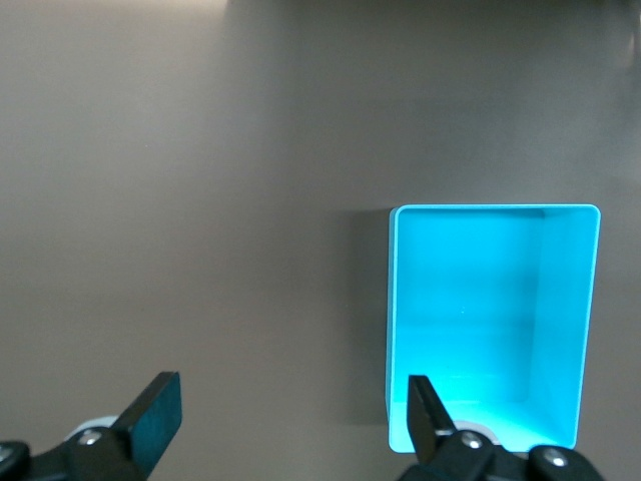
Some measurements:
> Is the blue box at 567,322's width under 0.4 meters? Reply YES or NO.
YES
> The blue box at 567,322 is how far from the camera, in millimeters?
Approximately 514 millimeters
